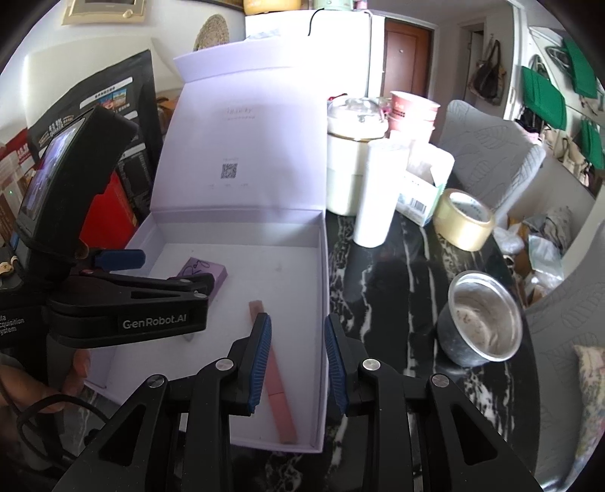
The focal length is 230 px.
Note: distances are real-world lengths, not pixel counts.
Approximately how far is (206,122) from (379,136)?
22.5 centimetres

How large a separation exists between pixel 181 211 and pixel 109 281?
182mm

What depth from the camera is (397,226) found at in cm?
32.2

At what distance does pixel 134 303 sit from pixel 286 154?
0.224 metres

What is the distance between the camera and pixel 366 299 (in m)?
0.239

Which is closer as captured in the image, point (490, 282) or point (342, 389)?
point (342, 389)

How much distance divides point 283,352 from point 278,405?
51 millimetres

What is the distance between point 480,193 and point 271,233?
0.482 m

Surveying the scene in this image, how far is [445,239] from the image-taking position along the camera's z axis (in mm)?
305

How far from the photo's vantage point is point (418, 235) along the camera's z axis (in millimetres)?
311

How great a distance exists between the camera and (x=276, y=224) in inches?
10.38

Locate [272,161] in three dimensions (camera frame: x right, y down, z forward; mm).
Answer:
(-29, -111, 248)

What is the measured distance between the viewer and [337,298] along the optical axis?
0.791 feet

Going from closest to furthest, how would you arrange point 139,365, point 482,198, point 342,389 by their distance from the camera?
point 342,389
point 139,365
point 482,198

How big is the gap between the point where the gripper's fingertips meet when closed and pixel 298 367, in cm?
8.4

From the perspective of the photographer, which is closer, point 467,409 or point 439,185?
point 467,409

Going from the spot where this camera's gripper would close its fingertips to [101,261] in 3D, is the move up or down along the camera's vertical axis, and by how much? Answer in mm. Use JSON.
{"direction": "up", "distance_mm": 34}

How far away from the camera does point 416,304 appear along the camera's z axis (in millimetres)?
232

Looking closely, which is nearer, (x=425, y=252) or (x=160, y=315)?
(x=160, y=315)

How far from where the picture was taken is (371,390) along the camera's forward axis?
0.219ft

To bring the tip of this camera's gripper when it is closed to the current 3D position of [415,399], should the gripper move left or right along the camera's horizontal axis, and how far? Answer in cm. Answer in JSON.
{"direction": "right", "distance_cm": 3.8}

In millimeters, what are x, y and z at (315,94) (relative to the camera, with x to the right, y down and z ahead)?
(24, -213, 249)

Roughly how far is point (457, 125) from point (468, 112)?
0.197 feet

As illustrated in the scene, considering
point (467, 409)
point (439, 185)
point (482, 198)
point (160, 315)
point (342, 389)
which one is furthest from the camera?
point (482, 198)

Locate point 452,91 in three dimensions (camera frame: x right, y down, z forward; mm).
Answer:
(1885, -2028, 1805)

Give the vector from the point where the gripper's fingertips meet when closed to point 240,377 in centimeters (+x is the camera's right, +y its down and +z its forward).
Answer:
(-2.1, 0.6, -5.6)

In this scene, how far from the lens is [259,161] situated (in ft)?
0.817
